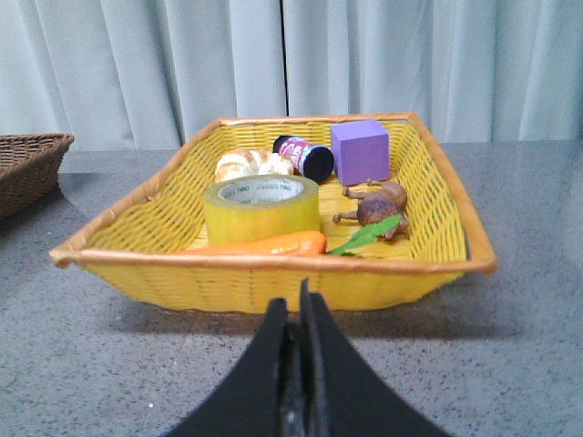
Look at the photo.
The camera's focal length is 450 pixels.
Operator: To tap the purple block @ x=359, y=147 on the edge farthest from the gripper, which edge should the gripper aim for, right or left as seen by the camera?
Robot: right
Operator: Suppose a leash fixed at the camera lets a toy go as far as the purple block @ x=359, y=147 at most. Could the toy get to the carrot @ x=304, y=241?
Robot: yes
Operator: If the camera wanted to lean toward the yellow basket @ x=112, y=237, which way would it lean, right or left?
Robot: left
Operator: Which side edge, left or right, would the yellow basket @ x=112, y=237 leave the frame through if it took the shortest horizontal path out?
Robot: left
